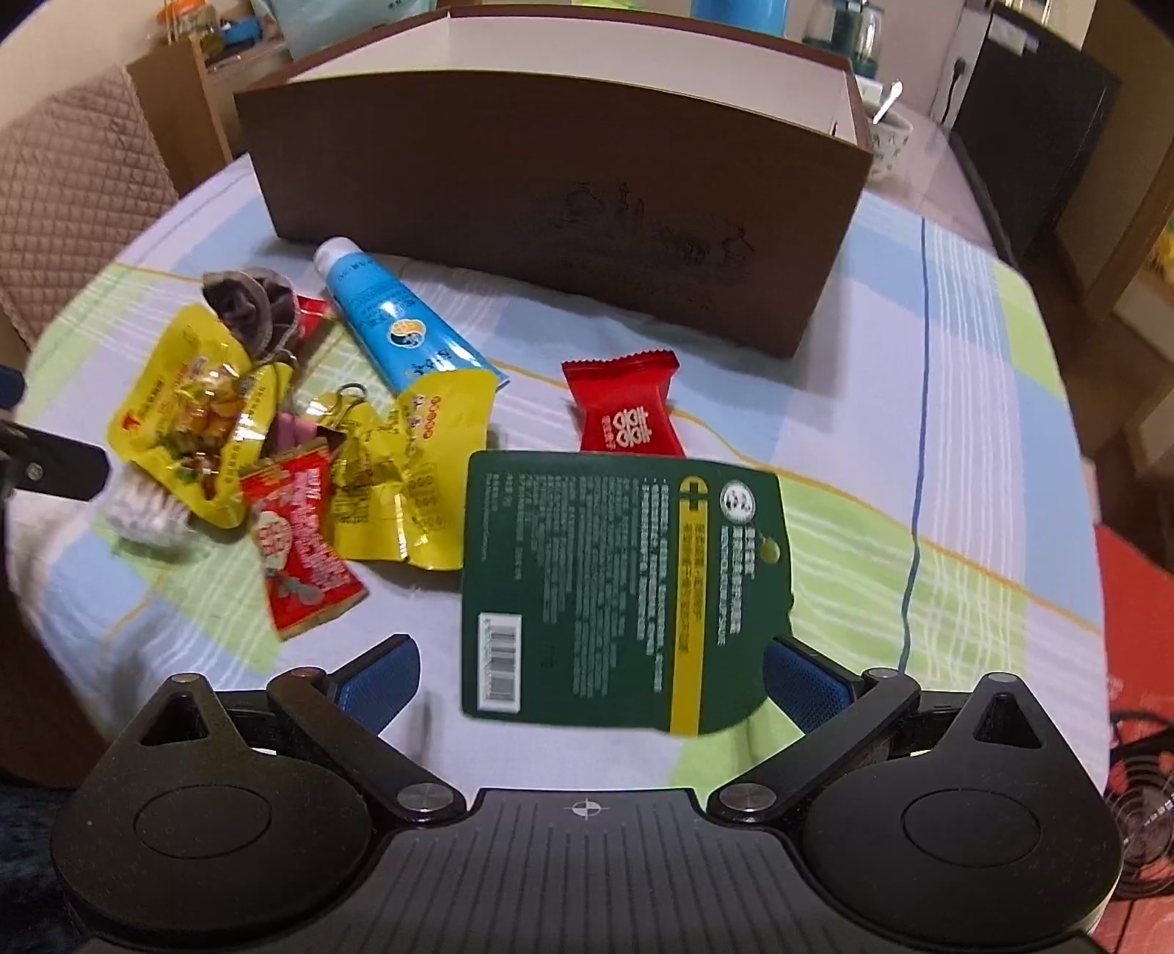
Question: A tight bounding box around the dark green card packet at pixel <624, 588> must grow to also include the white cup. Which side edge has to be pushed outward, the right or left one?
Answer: right

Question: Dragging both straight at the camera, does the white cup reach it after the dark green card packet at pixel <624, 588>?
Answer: yes

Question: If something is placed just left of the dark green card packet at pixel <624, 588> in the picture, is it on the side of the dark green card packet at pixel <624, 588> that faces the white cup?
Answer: no

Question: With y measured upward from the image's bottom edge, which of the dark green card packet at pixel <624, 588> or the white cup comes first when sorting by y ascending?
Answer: the dark green card packet

